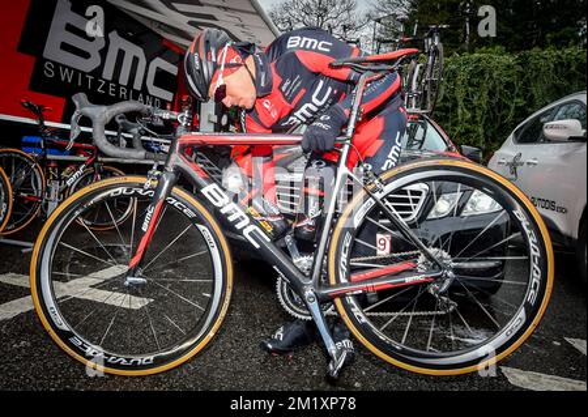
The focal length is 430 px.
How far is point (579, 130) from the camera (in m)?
0.784
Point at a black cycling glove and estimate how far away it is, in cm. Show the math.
Location: (324, 131)
Endpoints: (306, 150), (343, 110)
Span in pixels = √((343 − 306)² + (150 − 110)²) = 54 px
Physical span ≈ 16.1 cm
Depth = focal length × physical span / span in pixels = 430 × 16.1 / 54 = 128.2 cm
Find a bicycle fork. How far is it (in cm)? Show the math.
Location: (149, 225)
Endpoints: (128, 285), (167, 171)
Span in pixels = √((167 − 128)² + (285 − 171)²) = 120 px
Physical span ≈ 37.5 cm
Depth = focal length × physical span / span in pixels = 430 × 37.5 / 120 = 134.4 cm
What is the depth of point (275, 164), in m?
1.630
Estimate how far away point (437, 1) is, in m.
1.040
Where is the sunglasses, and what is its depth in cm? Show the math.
Location: (220, 80)
Endpoints: (216, 102), (229, 45)
Span in pixels = √((229 − 216)² + (102 − 45)²) = 58 px
Physical span ≈ 20.1 cm
Depth = focal length × physical span / span in pixels = 430 × 20.1 / 58 = 149.0 cm
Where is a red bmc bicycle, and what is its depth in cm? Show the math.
Location: (375, 294)
Endpoints: (34, 255), (552, 259)
Span in pixels = √((552 − 34)² + (259 − 255)²) = 518 px
Physical span ≈ 165.8 cm
Depth = focal length × physical span / span in pixels = 430 × 165.8 / 518 = 137.6 cm
